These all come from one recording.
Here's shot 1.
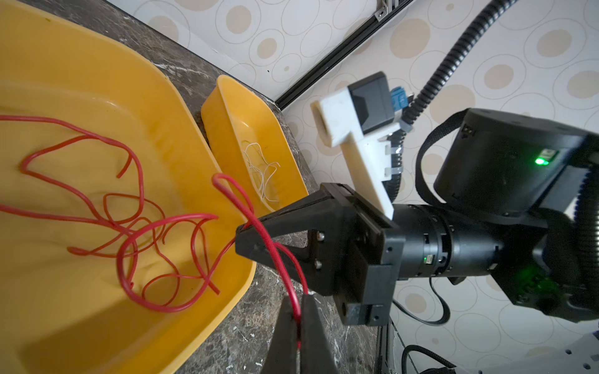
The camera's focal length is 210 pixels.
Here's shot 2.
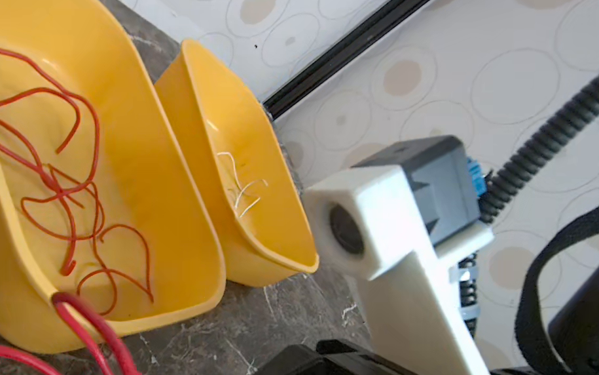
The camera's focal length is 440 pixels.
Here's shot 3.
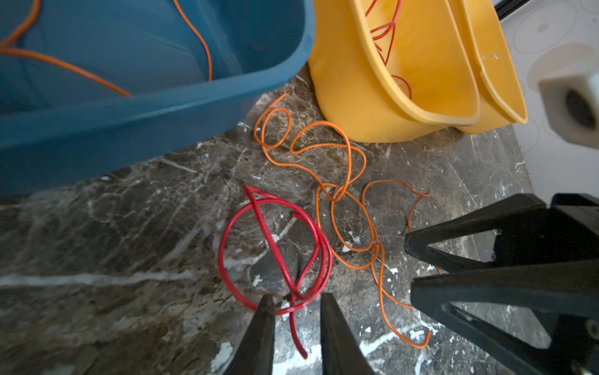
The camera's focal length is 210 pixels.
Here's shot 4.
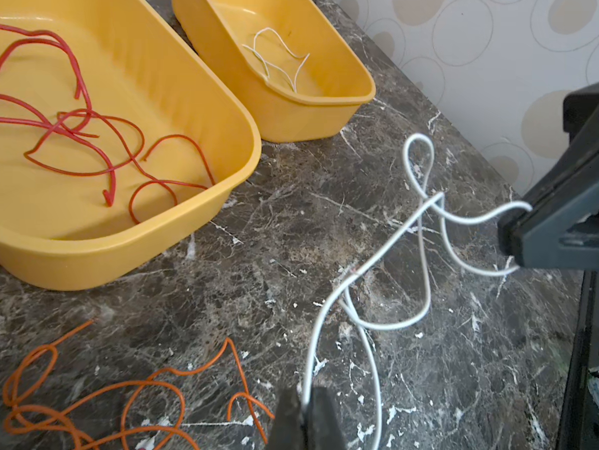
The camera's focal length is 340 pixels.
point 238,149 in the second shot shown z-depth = 0.564 meters.
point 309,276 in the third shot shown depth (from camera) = 0.139 meters.
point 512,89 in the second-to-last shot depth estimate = 0.320 meters.
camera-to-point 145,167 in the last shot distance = 0.250 meters.
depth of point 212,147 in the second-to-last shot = 0.125 meters.
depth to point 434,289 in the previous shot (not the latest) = 0.111 meters.
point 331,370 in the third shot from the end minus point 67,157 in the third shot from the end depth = -0.117 meters.
